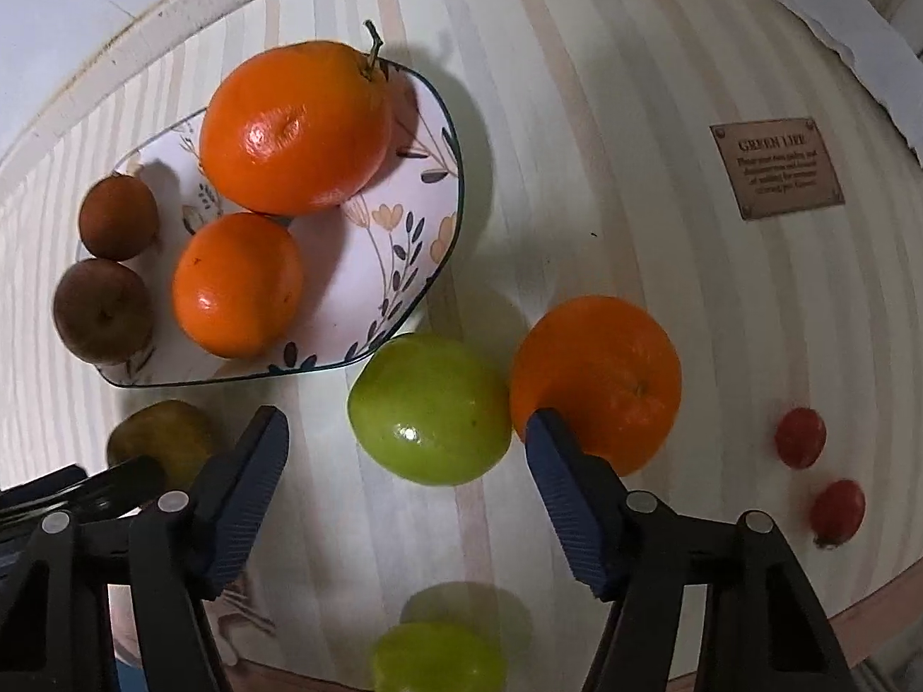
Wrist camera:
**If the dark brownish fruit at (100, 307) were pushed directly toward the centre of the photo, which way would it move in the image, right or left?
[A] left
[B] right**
B

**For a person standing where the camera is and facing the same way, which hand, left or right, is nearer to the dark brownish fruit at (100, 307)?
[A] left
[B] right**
A

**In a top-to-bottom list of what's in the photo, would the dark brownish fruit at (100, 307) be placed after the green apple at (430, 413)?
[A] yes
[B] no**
B

